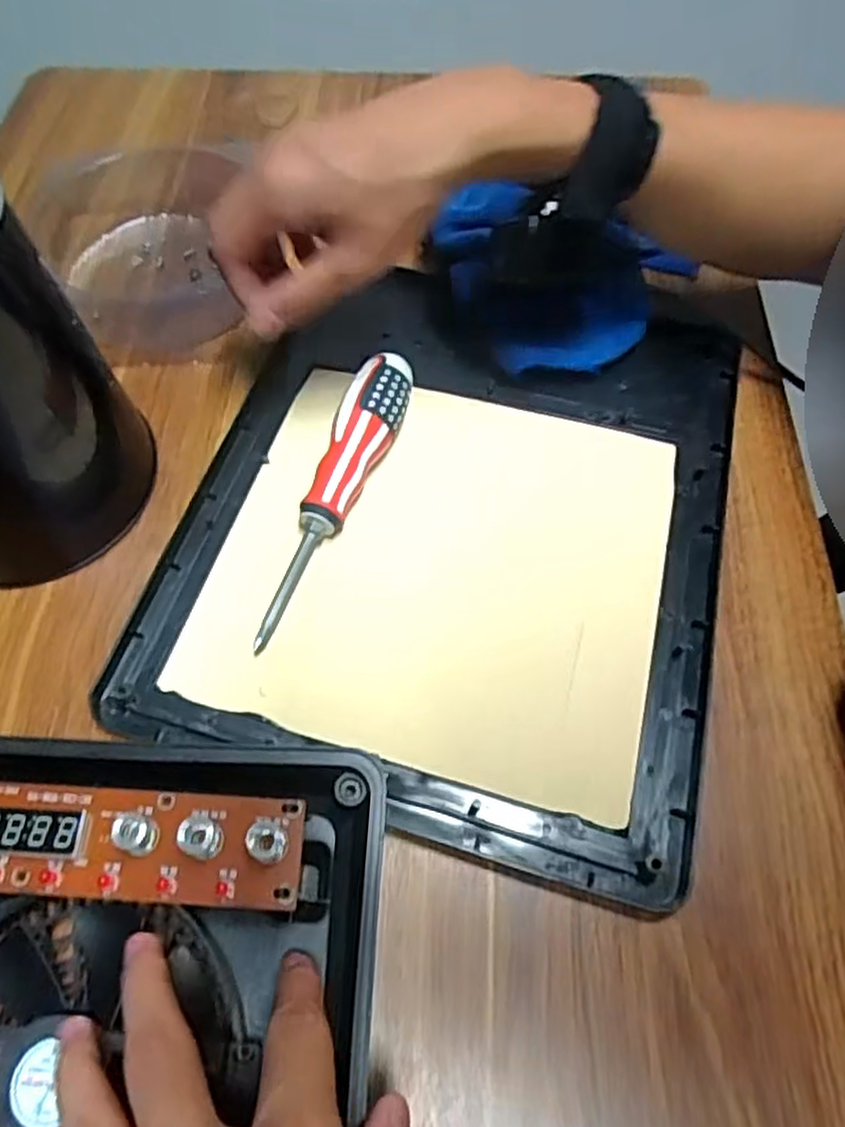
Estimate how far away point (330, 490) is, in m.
0.378
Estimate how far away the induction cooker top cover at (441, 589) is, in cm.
40.4
